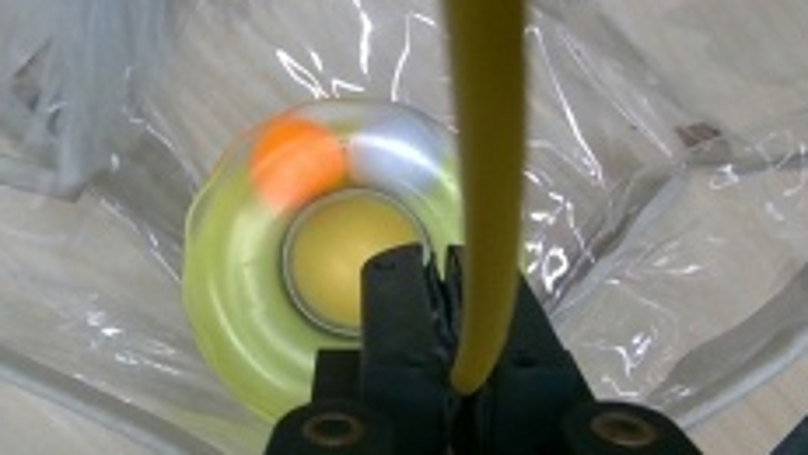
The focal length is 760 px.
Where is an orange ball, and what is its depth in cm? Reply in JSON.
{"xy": [299, 159], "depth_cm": 16.6}
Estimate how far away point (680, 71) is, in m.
0.346
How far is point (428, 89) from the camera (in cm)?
33.1
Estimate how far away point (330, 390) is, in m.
0.090
